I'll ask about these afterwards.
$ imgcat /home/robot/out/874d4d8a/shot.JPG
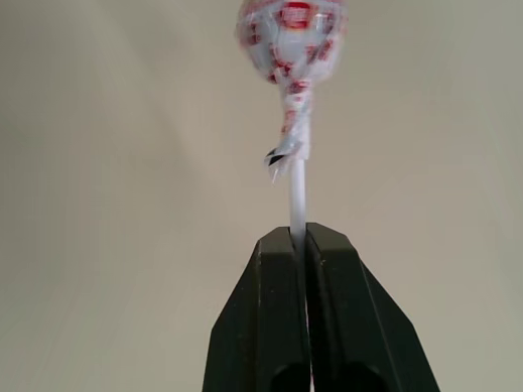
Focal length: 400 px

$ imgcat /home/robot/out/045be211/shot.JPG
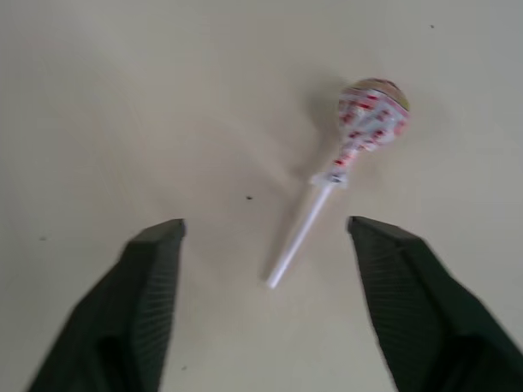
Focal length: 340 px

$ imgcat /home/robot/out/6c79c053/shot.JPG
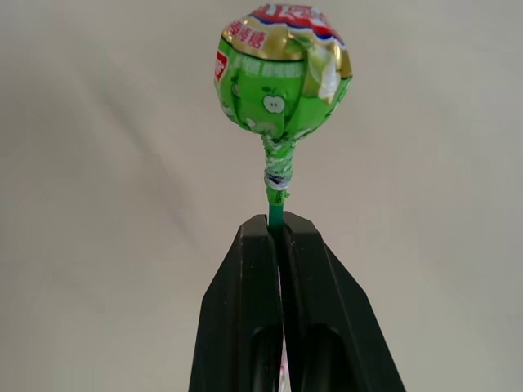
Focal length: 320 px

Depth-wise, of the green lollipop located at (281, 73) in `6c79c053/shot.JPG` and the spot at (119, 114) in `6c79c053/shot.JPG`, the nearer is the green lollipop located at (281, 73) in `6c79c053/shot.JPG`.
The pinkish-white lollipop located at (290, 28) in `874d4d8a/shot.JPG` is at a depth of 100 mm.
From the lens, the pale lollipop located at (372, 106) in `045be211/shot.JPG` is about 137 mm away.
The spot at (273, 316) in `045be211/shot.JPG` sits 127 mm from the camera.
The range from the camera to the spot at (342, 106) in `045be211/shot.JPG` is 144 mm.
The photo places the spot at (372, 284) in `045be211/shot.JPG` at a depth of 87 mm.
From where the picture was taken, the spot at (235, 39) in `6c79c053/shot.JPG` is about 73 mm away.
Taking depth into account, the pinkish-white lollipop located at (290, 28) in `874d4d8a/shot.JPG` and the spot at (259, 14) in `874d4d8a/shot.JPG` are 9 mm apart.
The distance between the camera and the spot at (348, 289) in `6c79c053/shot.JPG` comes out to 66 mm.
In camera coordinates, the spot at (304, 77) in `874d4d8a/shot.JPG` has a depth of 103 mm.
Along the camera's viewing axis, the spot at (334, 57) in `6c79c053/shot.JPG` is 70 mm out.
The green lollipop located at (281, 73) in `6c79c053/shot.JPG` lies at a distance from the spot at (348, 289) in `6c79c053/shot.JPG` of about 48 mm.
